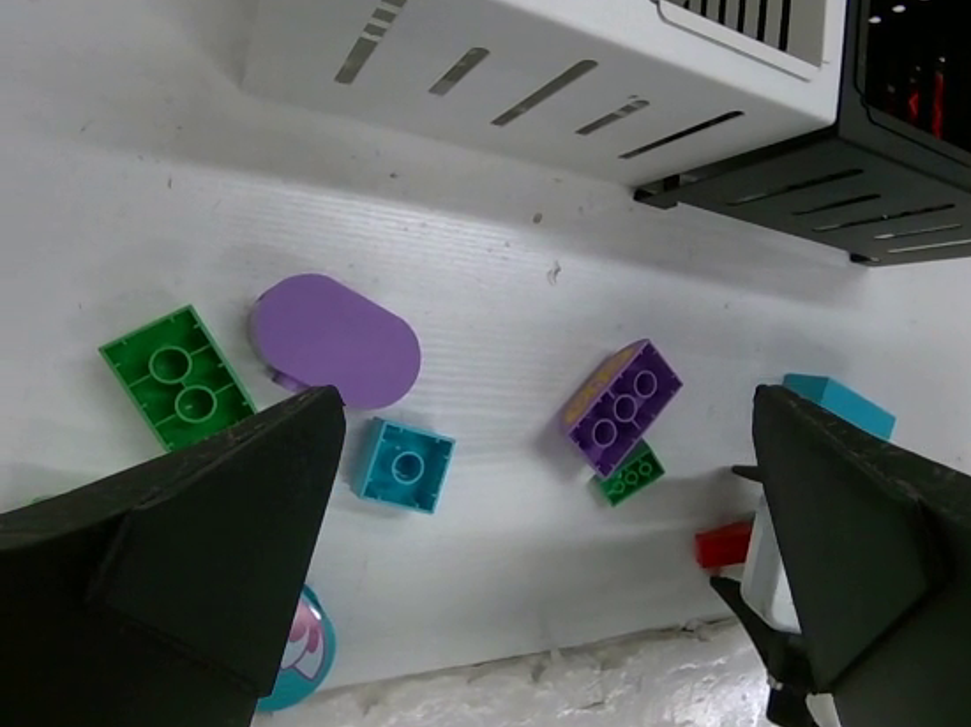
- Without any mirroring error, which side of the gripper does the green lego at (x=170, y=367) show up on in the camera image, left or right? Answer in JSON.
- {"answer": "left"}
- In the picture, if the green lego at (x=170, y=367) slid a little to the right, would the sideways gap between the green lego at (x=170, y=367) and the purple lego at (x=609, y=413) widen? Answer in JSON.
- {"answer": "no"}
